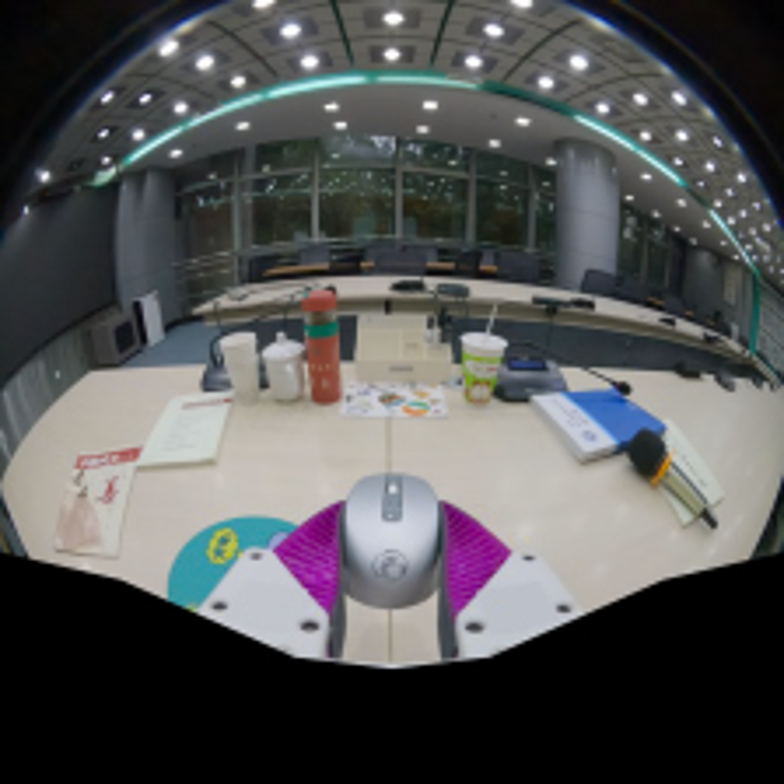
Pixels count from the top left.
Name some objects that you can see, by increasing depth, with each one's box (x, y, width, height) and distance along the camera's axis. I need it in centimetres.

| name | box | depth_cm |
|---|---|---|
| teal mouse pad | [168, 518, 130, 91] | 27.0 |
| white notebook | [140, 392, 94, 74] | 50.9 |
| red thermos bottle | [301, 290, 42, 112] | 53.9 |
| white paper cup | [462, 332, 46, 74] | 55.5 |
| white paper cup | [220, 332, 39, 74] | 56.3 |
| white lidded mug | [262, 332, 42, 70] | 57.3 |
| colorful sticker sheet | [343, 382, 105, 38] | 63.5 |
| black microphone | [200, 287, 108, 105] | 66.4 |
| cardboard box | [354, 315, 98, 70] | 73.0 |
| black microphone | [532, 298, 63, 17] | 163.3 |

